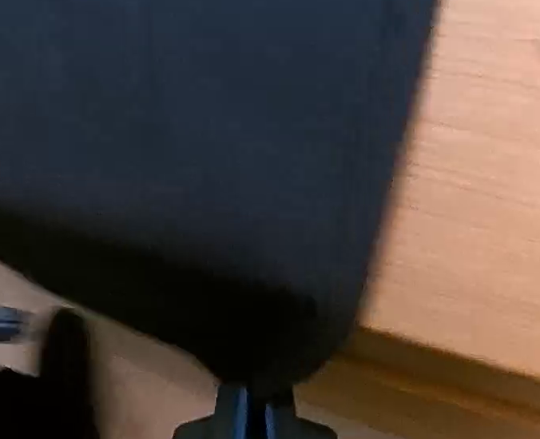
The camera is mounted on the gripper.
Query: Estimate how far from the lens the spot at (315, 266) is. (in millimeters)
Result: approximately 107 mm
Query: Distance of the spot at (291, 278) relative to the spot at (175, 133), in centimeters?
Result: approximately 6.0 cm
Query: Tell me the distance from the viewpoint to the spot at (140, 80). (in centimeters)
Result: approximately 15.8 cm
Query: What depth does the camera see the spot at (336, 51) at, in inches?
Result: approximately 5.6 in
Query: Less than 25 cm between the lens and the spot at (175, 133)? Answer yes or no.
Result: yes
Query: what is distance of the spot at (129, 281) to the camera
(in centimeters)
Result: approximately 12.8 cm
